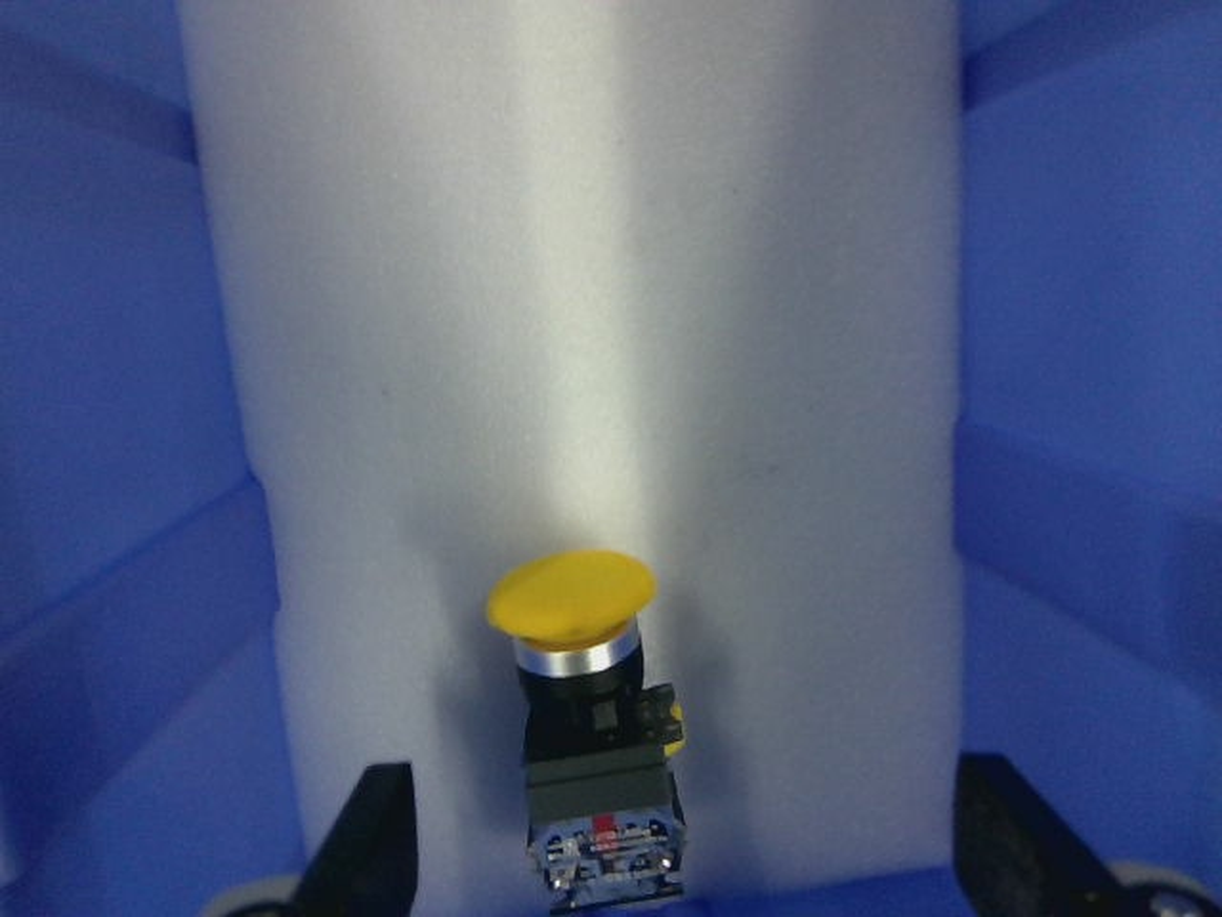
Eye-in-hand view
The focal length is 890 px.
For my lab report, what is the width of the yellow button at (569, 600)? [metres] -> 0.036
How far is the yellow button at (569, 600) from me, looking through this camera? [metres] -> 0.202
